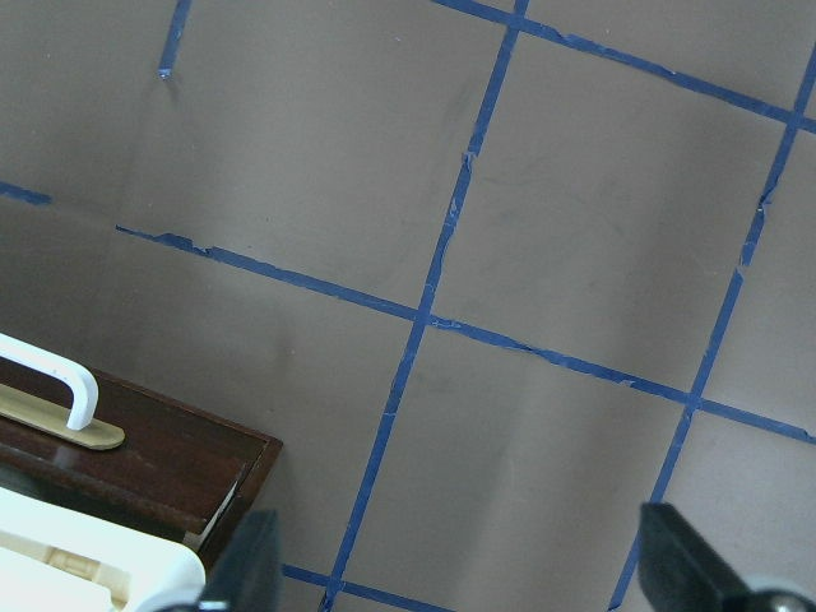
To aim directly at the handle at column 55, row 366, the end effector must shift, in its own camera frame, up.
To center on the handle at column 55, row 366, the arm must translate left.
Along the tool axis, the handle at column 55, row 366 sits beyond the tool tip by 0.152 metres.
